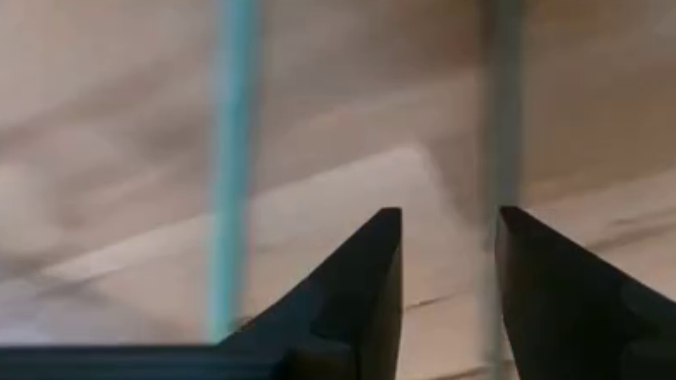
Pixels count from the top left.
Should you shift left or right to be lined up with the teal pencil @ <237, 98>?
Left

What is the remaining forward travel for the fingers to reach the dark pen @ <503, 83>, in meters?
0.055m

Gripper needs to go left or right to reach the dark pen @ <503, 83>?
Right

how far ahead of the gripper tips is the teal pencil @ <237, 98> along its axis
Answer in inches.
2.7in

